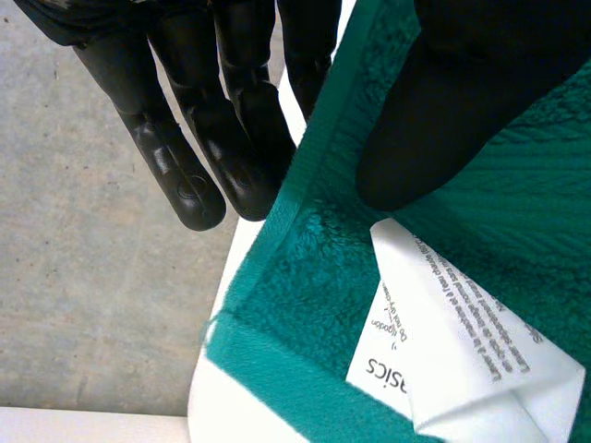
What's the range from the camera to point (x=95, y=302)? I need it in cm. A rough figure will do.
approx. 46 centimetres

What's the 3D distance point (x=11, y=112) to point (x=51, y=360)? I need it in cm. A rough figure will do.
approx. 30 centimetres

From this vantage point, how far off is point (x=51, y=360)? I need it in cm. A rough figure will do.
approx. 45 centimetres

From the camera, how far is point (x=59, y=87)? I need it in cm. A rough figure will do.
approx. 42 centimetres

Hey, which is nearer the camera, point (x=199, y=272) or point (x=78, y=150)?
point (x=78, y=150)

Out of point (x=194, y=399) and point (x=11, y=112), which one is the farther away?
point (x=194, y=399)

